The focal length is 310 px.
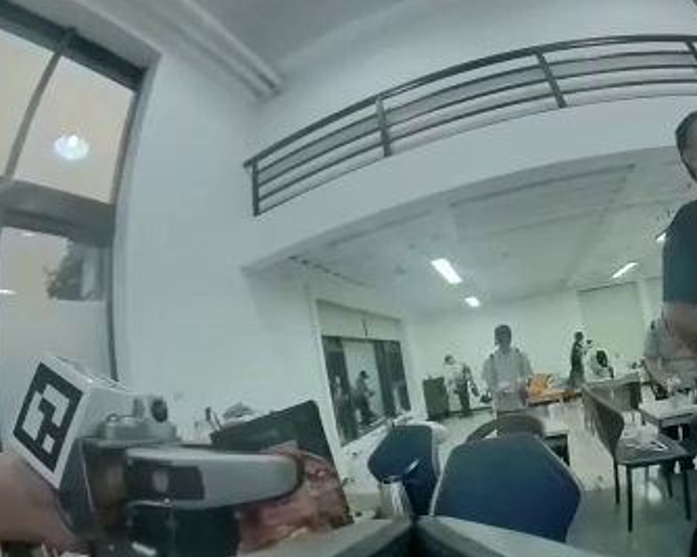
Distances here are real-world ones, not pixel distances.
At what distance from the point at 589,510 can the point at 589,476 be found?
1.987ft

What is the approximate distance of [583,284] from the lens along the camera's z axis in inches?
210.33

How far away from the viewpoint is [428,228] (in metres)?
3.67

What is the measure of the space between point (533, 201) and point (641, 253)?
3.84 metres

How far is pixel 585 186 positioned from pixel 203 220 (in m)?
3.93

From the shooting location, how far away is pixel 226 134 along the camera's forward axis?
3813 mm

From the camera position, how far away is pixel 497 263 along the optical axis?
4.87 meters

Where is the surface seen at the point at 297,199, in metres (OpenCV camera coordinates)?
(-0.516, -0.796, 3.275)

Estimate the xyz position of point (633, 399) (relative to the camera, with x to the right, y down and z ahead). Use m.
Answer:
(4.119, 1.572, 3.195)

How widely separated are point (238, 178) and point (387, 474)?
3571 millimetres

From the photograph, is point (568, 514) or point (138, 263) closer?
point (568, 514)

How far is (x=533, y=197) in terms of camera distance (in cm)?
304.0

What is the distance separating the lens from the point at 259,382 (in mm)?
3210

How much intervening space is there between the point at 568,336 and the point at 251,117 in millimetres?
6435

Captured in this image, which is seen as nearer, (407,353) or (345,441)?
(345,441)

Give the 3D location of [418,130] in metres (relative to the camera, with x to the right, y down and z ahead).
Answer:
(0.614, -1.434, 2.958)

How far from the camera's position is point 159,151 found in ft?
9.86

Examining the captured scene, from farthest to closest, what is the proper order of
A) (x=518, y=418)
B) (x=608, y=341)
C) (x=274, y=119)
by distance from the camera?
(x=608, y=341)
(x=274, y=119)
(x=518, y=418)

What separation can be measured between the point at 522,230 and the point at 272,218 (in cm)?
303.3

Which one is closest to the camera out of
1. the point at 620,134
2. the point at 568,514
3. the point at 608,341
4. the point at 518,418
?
the point at 568,514

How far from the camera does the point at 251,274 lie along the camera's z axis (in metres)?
3.59

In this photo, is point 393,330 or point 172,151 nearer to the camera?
point 172,151

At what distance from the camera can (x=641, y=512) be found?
103.6 cm
